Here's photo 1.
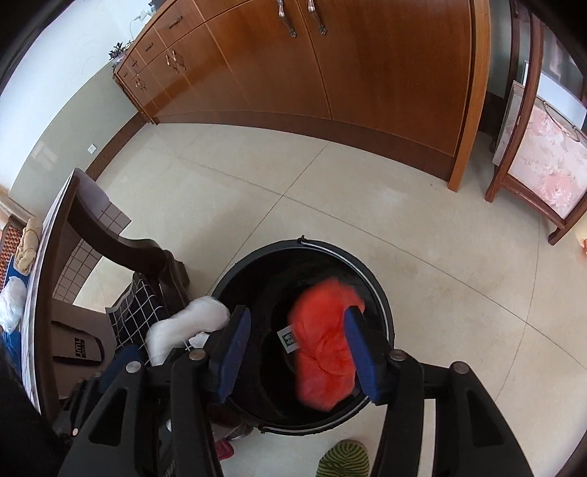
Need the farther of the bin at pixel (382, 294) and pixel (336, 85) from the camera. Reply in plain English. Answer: Pixel (336, 85), I'd say.
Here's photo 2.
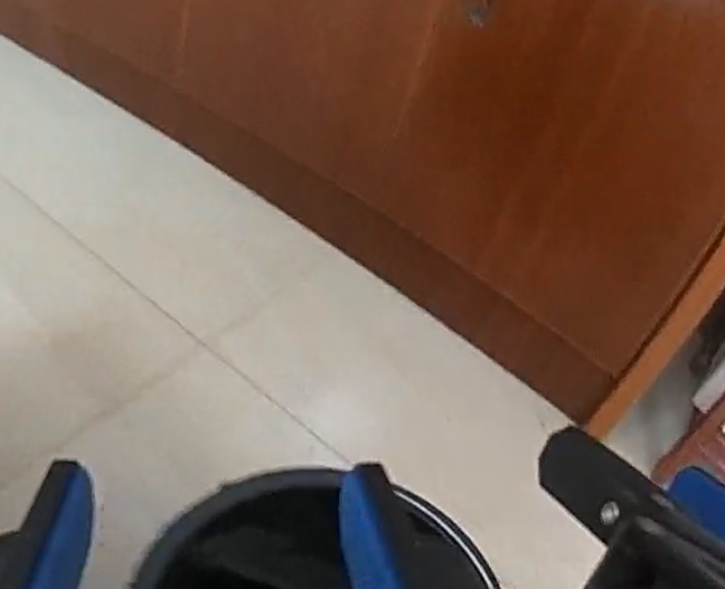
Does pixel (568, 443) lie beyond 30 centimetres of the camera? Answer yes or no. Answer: no
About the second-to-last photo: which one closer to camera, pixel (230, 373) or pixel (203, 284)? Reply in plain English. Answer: I'd say pixel (230, 373).
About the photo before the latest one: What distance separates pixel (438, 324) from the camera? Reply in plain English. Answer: Pixel (438, 324) sits about 39.1 centimetres away.
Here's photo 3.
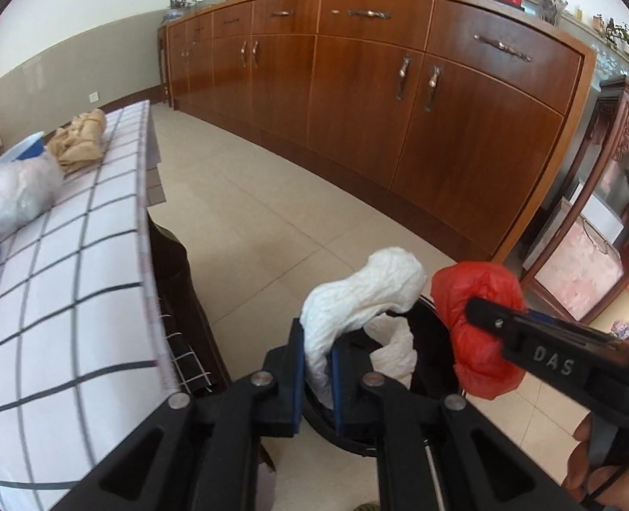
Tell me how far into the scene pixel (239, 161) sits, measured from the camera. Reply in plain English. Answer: Looks like 108.9 centimetres.
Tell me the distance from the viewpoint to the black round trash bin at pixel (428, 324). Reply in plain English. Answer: 36.8 centimetres or so.
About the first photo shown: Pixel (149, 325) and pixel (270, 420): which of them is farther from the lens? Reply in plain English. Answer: That's pixel (149, 325).
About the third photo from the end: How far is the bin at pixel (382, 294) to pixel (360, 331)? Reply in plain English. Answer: It's about 15.4 centimetres.
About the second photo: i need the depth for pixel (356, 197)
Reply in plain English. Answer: Around 91.6 centimetres.
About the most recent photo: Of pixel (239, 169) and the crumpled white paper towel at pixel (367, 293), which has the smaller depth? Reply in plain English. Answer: The crumpled white paper towel at pixel (367, 293) is the nearer one.
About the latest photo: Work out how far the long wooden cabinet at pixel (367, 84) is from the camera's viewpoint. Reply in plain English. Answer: That's 65.5 centimetres.
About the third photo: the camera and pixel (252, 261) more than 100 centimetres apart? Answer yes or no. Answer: no
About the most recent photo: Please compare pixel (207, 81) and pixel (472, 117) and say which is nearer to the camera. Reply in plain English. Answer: Pixel (472, 117) is nearer the lens.
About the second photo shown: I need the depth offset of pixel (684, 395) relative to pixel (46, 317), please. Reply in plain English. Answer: I'd say 24.7 centimetres.
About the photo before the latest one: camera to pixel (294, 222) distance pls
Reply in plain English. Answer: It's 100.7 centimetres away.
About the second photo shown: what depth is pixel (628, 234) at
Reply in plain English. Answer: Close to 71.4 centimetres.
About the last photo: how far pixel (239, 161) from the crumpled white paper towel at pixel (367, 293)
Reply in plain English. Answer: It's about 113.3 centimetres.
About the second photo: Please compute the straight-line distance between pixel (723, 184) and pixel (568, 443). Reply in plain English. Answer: About 56.6 centimetres apart.
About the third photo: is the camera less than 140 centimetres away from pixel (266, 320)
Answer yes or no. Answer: yes
